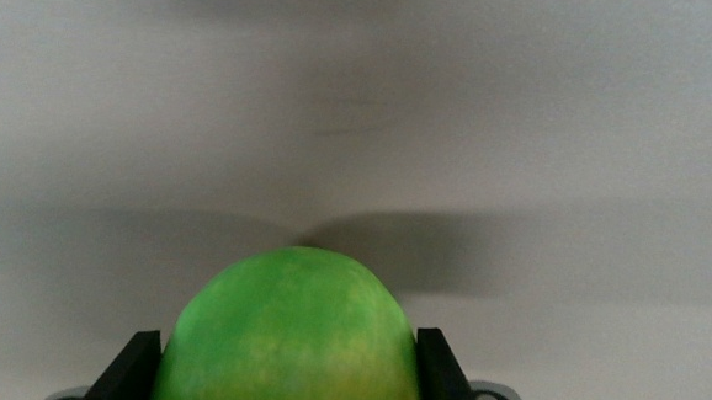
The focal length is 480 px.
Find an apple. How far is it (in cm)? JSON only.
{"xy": [288, 366], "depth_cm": 11.4}
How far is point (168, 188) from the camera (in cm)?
17.9
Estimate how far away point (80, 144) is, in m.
0.176
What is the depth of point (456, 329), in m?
0.190
